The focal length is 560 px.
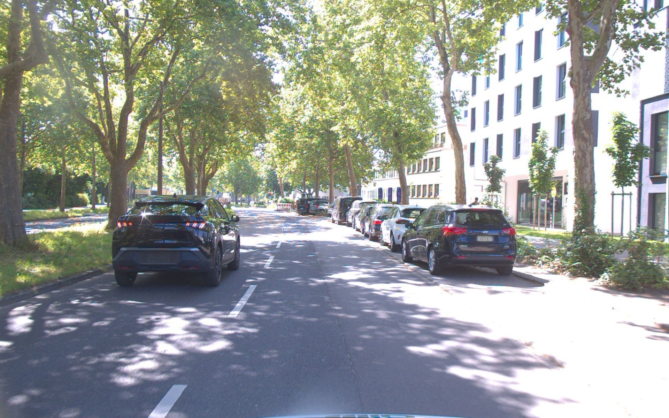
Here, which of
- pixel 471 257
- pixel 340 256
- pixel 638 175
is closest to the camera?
pixel 471 257

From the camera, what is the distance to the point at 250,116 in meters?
58.4

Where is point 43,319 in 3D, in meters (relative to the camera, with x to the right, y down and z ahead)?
(-3.70, 1.36, 7.02)

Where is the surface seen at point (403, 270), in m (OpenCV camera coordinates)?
(1.41, 1.38, 12.54)

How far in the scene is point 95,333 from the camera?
20.7ft

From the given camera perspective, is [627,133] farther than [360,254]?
Yes

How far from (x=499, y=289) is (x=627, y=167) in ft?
51.2

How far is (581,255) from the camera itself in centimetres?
1175

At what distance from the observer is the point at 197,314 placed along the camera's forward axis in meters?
7.49

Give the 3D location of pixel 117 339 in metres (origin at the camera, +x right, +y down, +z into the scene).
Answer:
(-2.38, 1.37, 6.02)

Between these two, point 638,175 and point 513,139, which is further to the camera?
point 513,139

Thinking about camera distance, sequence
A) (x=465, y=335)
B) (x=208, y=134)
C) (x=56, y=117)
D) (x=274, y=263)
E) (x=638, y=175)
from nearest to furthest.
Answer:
(x=465, y=335) → (x=274, y=263) → (x=638, y=175) → (x=56, y=117) → (x=208, y=134)

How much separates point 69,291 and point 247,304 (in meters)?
3.27

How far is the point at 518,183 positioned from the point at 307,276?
133 feet

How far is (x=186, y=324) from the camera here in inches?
270

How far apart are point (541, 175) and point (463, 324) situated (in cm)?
2504

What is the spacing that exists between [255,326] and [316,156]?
57696 mm

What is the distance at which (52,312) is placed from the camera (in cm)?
748

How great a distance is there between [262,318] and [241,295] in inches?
74.0

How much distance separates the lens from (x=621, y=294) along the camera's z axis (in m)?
8.99

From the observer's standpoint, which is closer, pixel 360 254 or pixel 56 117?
pixel 360 254

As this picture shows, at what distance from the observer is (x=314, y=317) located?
24.3ft

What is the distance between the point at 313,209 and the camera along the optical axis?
2393 inches
